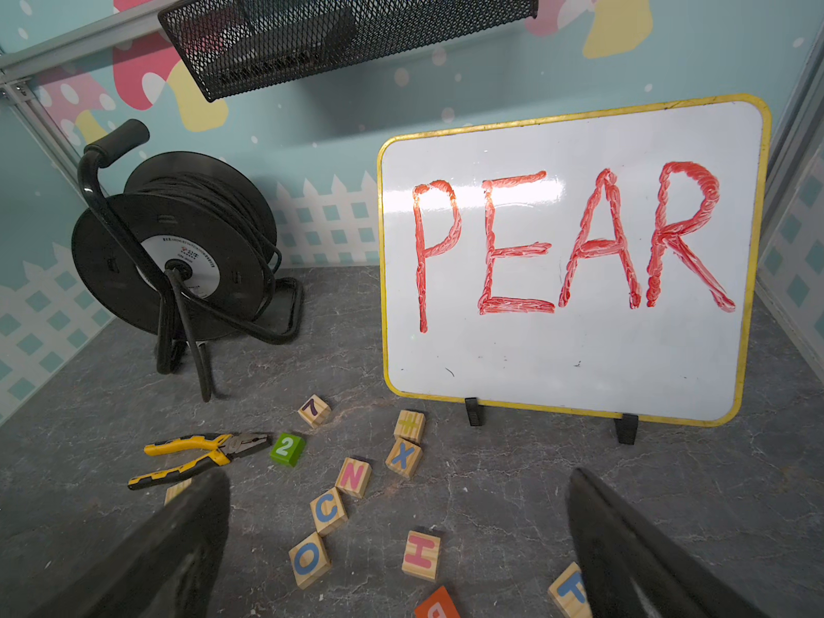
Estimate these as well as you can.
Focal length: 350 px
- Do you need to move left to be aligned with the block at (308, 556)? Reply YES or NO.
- YES.
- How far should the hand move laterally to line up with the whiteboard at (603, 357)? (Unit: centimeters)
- 20.9 centimeters right.
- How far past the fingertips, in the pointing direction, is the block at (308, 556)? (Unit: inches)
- 5.1 inches.
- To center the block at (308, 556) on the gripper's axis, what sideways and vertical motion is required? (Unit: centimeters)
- 8.7 centimeters left; 26.4 centimeters down.
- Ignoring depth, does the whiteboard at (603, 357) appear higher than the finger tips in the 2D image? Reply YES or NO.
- YES.
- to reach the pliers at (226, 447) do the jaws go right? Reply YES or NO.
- NO.
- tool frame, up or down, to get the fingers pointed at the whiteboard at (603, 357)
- Down.
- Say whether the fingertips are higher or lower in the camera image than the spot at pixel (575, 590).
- Higher.
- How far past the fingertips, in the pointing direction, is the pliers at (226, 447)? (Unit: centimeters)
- 24.6 centimeters.
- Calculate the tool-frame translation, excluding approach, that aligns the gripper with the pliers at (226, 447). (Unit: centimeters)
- 21.8 centimeters left; 26.0 centimeters down.
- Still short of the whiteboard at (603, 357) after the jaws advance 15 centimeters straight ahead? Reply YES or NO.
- YES.
